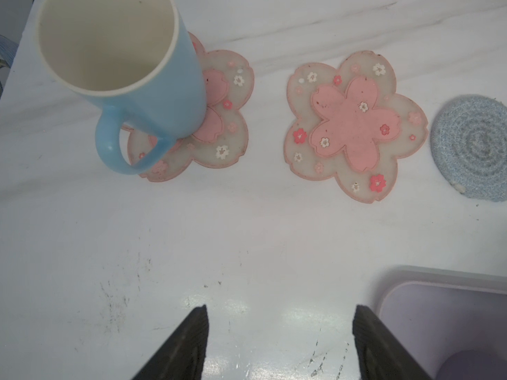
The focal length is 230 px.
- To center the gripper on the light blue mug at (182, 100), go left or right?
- left
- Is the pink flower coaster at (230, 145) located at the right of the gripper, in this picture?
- no
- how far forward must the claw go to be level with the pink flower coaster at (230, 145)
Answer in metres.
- 0.170 metres
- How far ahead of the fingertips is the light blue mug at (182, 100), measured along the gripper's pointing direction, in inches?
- 4.8 inches
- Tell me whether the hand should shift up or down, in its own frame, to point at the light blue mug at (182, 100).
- up
